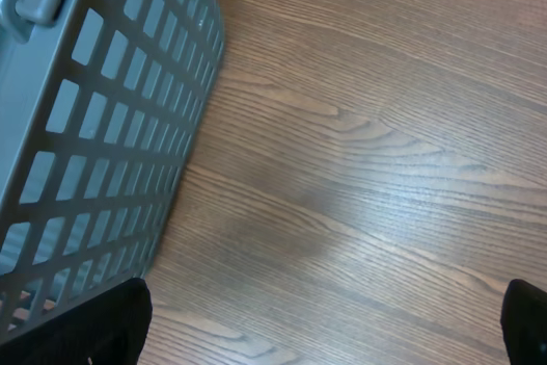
Q: Moving forward 5.7cm along where it's aimed, does the hand stay short of the grey slatted basket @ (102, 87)?
A: Yes.
Q: Left or right of the gripper: the grey slatted basket? Use a full sentence.
A: Relative to my fingers, the grey slatted basket is on my left.
Q: Vertically, in the gripper's view, how far is the grey slatted basket from the jaws' center line? Roughly is fine. Use a full sentence.
A: In the end effector frame, the vertical misalignment between the approach axis and the grey slatted basket is 4cm up.
